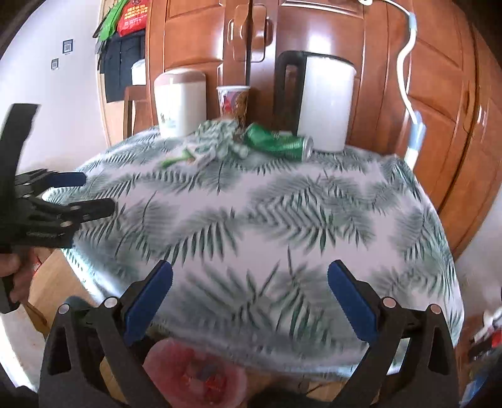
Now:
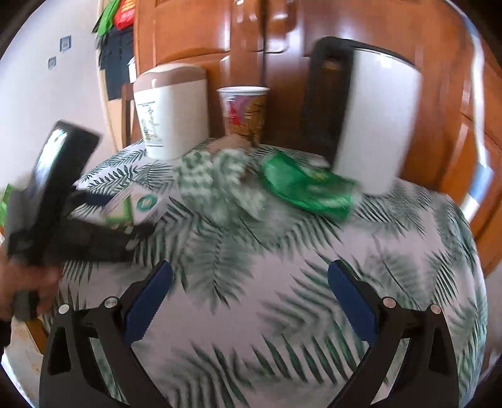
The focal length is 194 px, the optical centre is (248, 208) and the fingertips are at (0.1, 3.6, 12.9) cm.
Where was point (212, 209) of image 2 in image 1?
[218, 150]
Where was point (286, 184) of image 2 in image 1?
[262, 140]
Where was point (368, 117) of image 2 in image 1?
[317, 101]
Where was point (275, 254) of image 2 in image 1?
[254, 173]
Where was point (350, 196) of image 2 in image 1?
[301, 141]
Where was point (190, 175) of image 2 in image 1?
[203, 134]
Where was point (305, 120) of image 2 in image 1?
[276, 107]
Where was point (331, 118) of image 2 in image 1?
[294, 104]
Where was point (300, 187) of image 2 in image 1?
[271, 142]
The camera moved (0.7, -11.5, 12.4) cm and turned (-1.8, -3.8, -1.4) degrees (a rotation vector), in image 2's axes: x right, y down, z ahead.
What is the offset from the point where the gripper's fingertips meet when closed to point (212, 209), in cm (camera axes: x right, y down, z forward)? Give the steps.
In image 1: (218, 150)
Lens distortion: small
Corrected for the turn = (218, 150) rotated by (1.8, 3.8, 1.4) degrees = (232, 143)
Parallax in y = 143 − 209 = -66 px
Pixels from centre = 143 − 208 = -65 px
Depth = (focal length × move down − pixels from centre × move ahead) ÷ parallax = (194 × (-11.5) − (-65) × 12.4) ÷ (-66) = (-2231 − (-806)) ÷ (-66) = -1425 ÷ (-66) = 21.6 cm
Right of the camera = (x − centre x) × depth ÷ focal length = (212 − 248) × 21.6 ÷ 194 = -4.0 cm
Down from the camera = (y − centre y) × depth ÷ focal length = (209 − 208) × 21.6 ÷ 194 = 0.1 cm
Offset = (right, down, depth) − fingertips = (-4.0, 0.1, 21.6) − (0.1, 3.6, 12.9) = (-4.1, -3.5, 8.7) cm
Between the fingers? no
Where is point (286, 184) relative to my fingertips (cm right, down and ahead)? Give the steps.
In image 1: (262, 140)
Lens distortion: small
Corrected for the turn = (262, 140) rotated by (1.8, 3.8, 1.4) degrees = (277, 133)
Parallax in y = 133 − 184 = -51 px
Pixels from centre = 133 − 208 = -75 px
Depth = (focal length × move down − pixels from centre × move ahead) ÷ parallax = (194 × (-11.5) − (-75) × 12.4) ÷ (-51) = (-2231 − (-930)) ÷ (-51) = -1301 ÷ (-51) = 25.5 cm
Right of the camera ≈ 5.1 cm
Down from the camera ≈ -3.3 cm
Offset = (right, down, depth) − fingertips = (5.1, -3.3, 25.5) − (0.1, 3.6, 12.9) = (5.0, -6.9, 12.6) cm
Between the fingers? no
